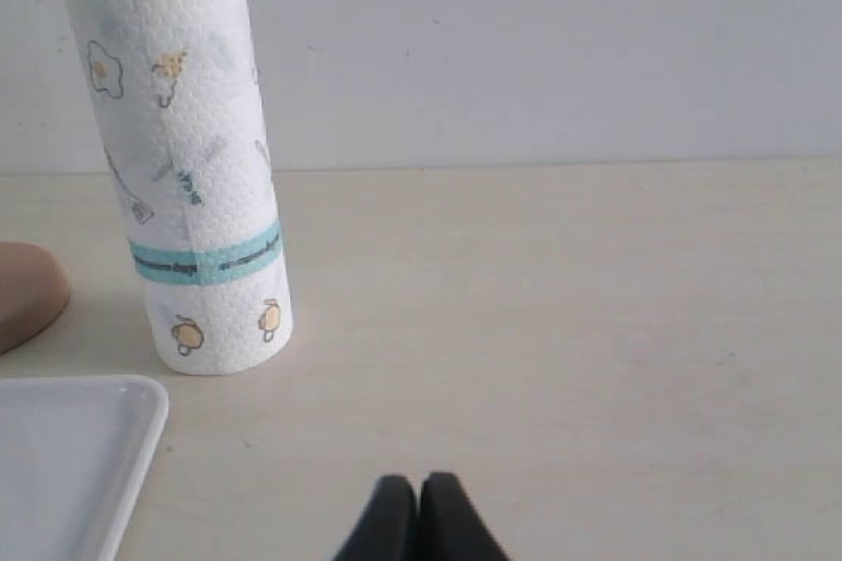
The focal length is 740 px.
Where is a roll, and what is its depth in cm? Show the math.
Position in the image: (185, 181)
Opposite edges: (117, 192), (270, 169)
Span in the image = sqrt((270 - 117)^2 + (192 - 169)^2) = 155 px
Physical span: about 7.6 cm
Depth = focal length * physical span / span in the image = 740 * 7.6 / 155 = 36.3 cm
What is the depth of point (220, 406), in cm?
40.7
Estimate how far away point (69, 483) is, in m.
0.36
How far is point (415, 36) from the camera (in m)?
0.59
